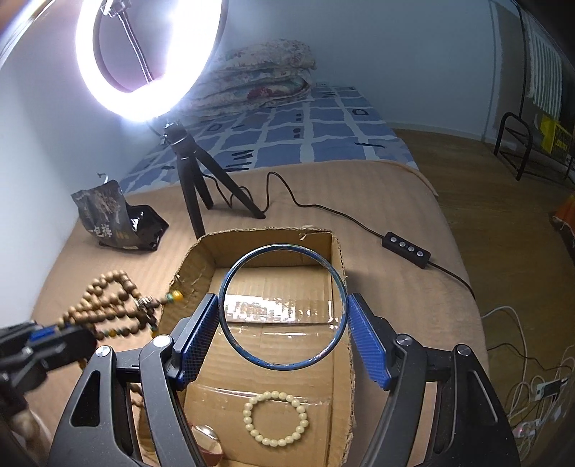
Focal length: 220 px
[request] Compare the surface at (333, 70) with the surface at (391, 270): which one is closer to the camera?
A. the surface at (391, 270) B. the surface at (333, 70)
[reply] A.
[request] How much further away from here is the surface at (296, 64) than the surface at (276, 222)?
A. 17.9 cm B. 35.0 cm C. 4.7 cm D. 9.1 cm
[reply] B.
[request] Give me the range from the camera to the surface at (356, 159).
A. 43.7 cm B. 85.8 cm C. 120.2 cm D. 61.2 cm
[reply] A.
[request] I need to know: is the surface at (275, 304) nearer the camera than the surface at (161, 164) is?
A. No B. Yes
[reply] B.
